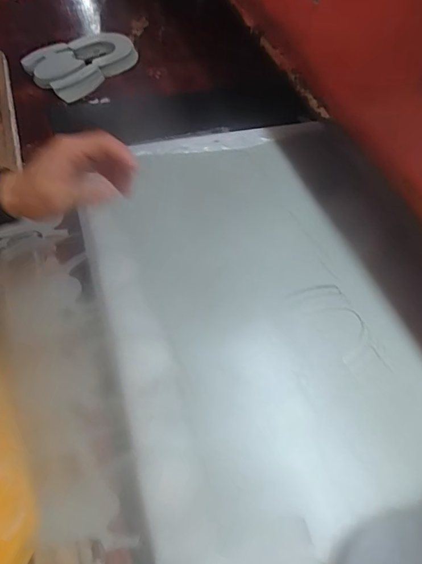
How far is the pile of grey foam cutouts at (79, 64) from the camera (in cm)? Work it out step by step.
Edge pixels: (36, 85), (129, 38)
Actual size ≈ 17.0 cm
Apparent size = √((129 − 36)² + (85 − 38)²) = 104 px
Focal length ≈ 440 px
Distance = focal length × actual size / apparent size = 440 × 17.0 / 104 = 71.9 cm
